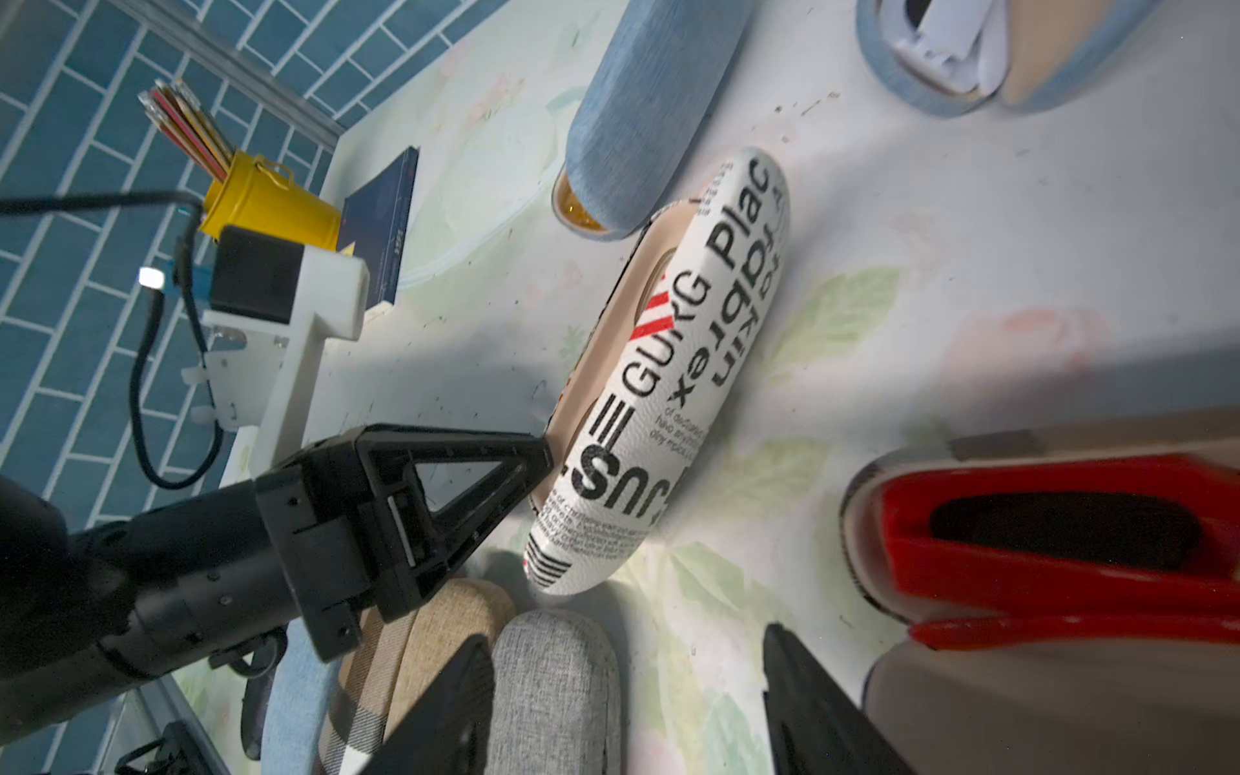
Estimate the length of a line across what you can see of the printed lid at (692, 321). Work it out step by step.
Real size ≈ 15.8 cm
Endpoints: (554, 597), (773, 160)
Size in pixels = √((773 − 554)² + (597 − 160)²) = 489 px
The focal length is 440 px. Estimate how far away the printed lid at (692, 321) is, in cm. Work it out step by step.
Distance from the camera = focal length × real size ÷ size in pixels = 440 × 15.8 ÷ 489 = 14.2 cm
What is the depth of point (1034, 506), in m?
0.106
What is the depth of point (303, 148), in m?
0.700
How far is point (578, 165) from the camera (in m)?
0.196
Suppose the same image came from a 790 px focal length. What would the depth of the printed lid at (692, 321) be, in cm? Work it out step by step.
Distance from the camera = focal length × real size ÷ size in pixels = 790 × 15.8 ÷ 489 = 25.5 cm
